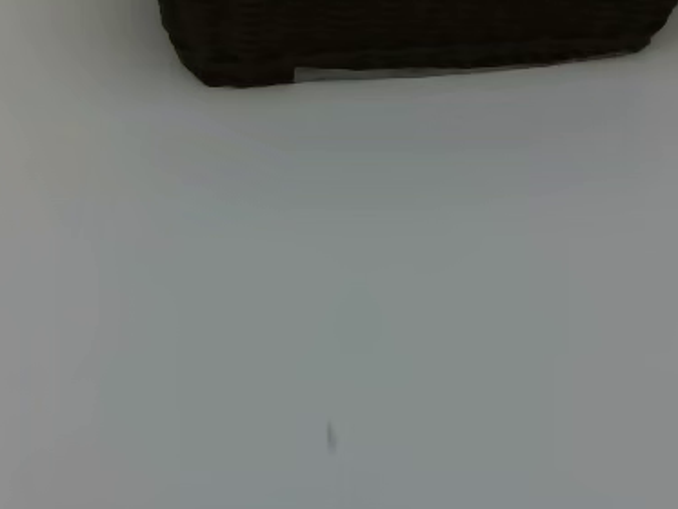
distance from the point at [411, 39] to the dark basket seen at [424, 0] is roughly 25 mm
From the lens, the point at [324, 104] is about 531 mm away.
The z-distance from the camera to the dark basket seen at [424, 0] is 504 mm.
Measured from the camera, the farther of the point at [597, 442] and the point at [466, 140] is the point at [466, 140].
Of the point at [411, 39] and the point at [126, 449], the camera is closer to the point at [126, 449].
